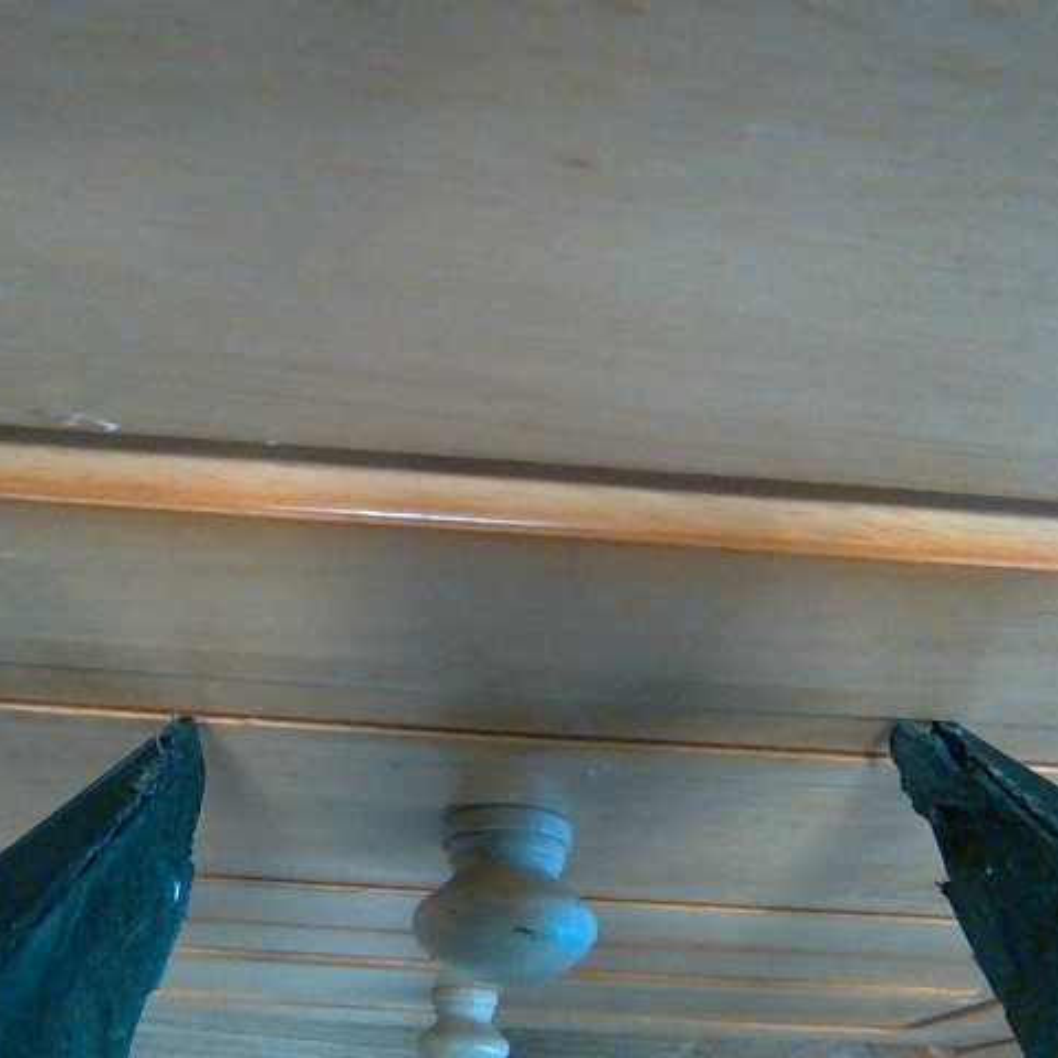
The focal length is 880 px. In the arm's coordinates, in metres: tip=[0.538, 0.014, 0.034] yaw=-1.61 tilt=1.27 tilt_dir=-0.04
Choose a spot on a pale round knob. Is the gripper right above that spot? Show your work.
Pale round knob: pixel (508, 915)
Spot straight below the gripper: (544, 736)
Gap right in the image ≈ -0.003 m
Gap up in the image ≈ -0.012 m
Image right, in the arm's axes = (cos(yaw), sin(yaw)) = (cos(-1.61), sin(-1.61)) = (-0.039, -0.999)
Image up, in the arm's axes = (-sin(yaw), cos(yaw)) = (0.999, -0.039)
Move = gap right × image right + gap up × image up = -0.003 × (-0.039, -0.999) + (-0.012) × (0.999, -0.039) = (-0.012, 0.003) m
Goal = tip + move = (0.538, 0.014) + (-0.012, 0.003) = (0.526, 0.017) m
Distance to move = √((-0.012)² + 0.003²) = 0.012 m
Lined up (within 0.02 m)? 0.012 < 0.02, so yes
